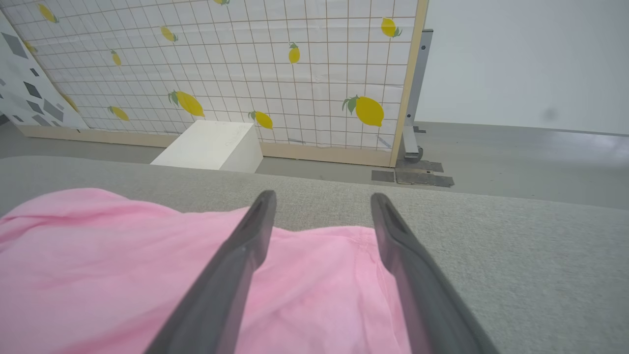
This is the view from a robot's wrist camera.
Checking: how far is the spot at pixel x=240, y=94 from my camera right now (cm)? Number only.
73.4
what is distance of the spot at pixel x=197, y=144 to the camera
Use cm. Number only.
73.1
Please report the distance between the lens and the spot at pixel x=307, y=203. Use cm. Number only.
24.4
Along the viewing direction, how far away is the spot at pixel x=65, y=61 (cm)? Number only.
77.8
How far are the spot at pixel x=197, y=144 and the spot at pixel x=65, y=61 from each other (cm)? Number only.
57.5
